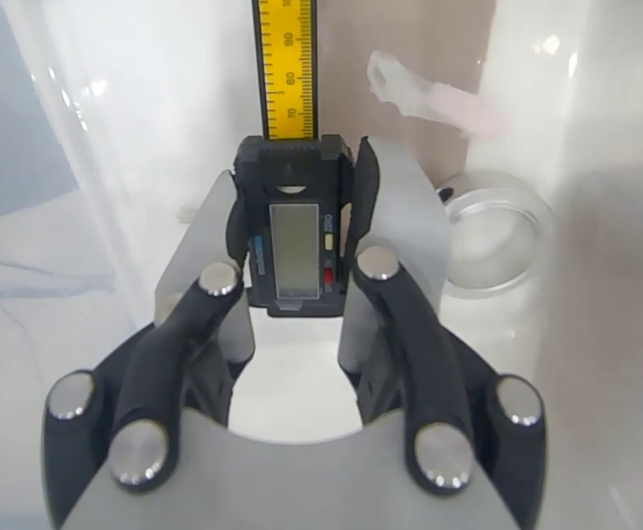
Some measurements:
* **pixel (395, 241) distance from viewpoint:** 9.8 centimeters.
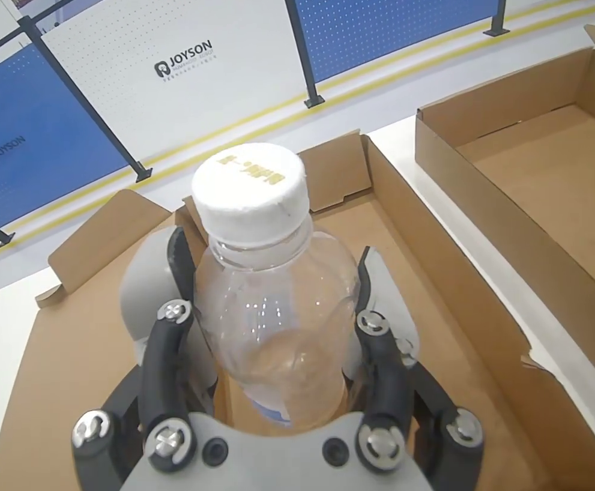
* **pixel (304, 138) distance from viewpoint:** 196.0 centimeters.
